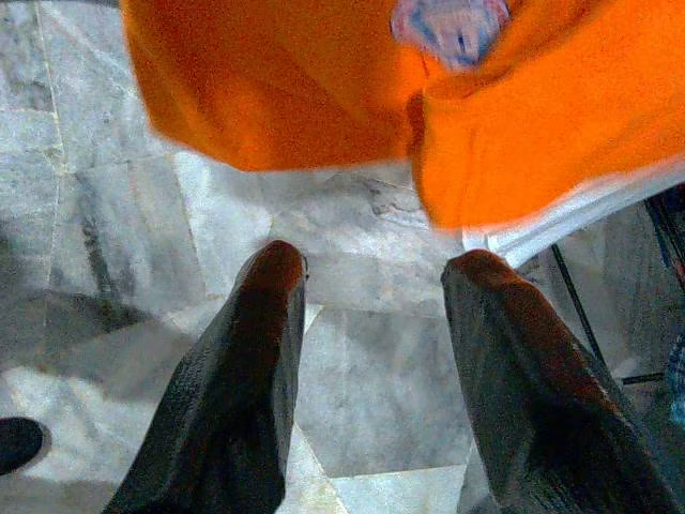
Between point 422,305 and point 16,95, the greater distance from the camera belongs to point 422,305.
The straight-line distance between point 422,305 and point 405,260 is ten centimetres.
A straight line from point 444,487 to point 66,283 would be seventy-six centimetres long.
From the lens, point 66,283 is about sixty-three centimetres away.
